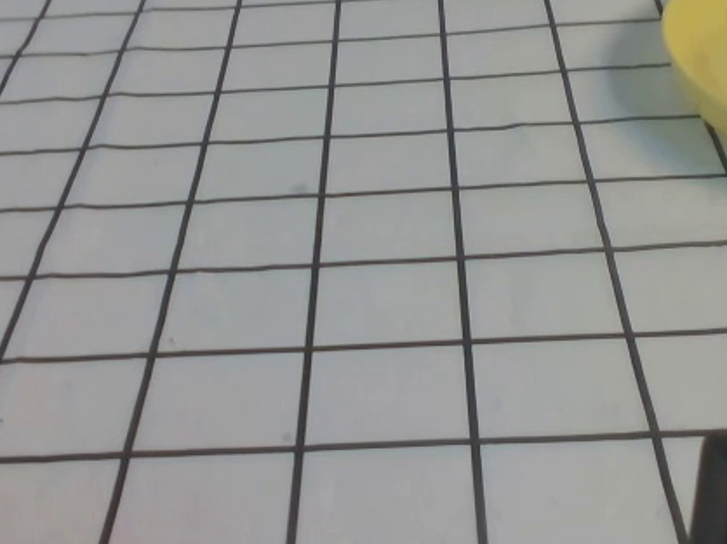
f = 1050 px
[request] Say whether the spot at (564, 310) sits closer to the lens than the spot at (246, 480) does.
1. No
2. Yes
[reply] 1. No
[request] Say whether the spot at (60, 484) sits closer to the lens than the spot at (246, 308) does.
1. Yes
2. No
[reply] 1. Yes
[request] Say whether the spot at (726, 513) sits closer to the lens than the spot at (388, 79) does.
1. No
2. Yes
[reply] 2. Yes
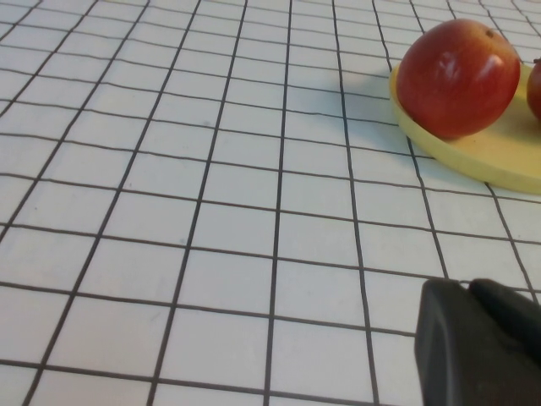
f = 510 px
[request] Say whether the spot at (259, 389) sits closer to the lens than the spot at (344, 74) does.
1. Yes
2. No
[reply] 1. Yes
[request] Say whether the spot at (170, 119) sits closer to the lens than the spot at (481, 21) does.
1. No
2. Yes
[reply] 2. Yes
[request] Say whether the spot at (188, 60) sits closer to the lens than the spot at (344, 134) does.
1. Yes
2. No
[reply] 2. No
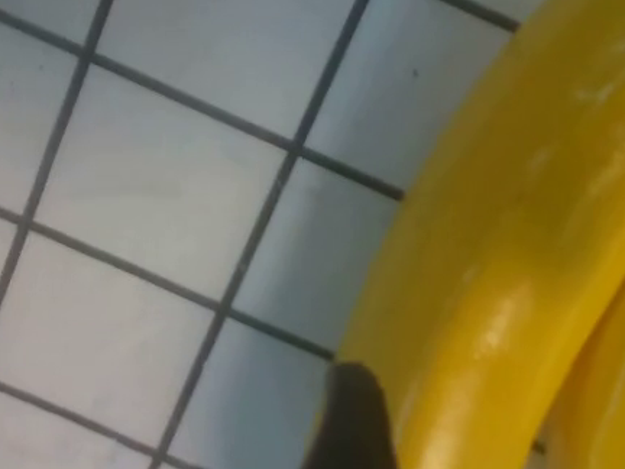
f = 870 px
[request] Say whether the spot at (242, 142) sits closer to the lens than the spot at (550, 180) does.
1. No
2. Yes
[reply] 1. No
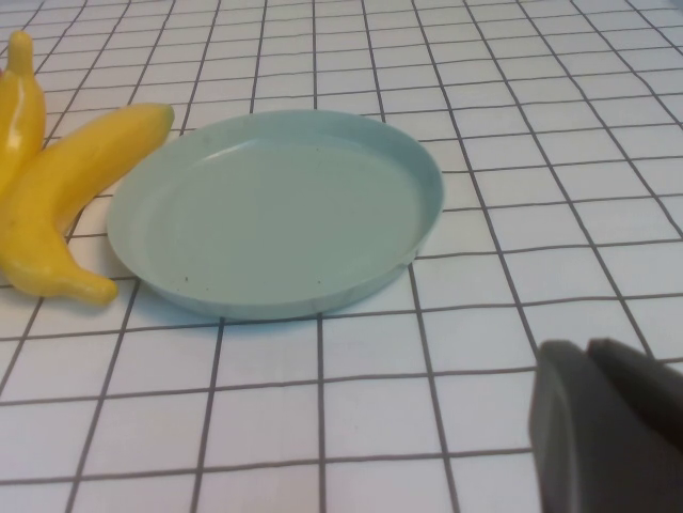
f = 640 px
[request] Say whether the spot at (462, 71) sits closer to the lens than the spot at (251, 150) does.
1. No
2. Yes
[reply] 1. No
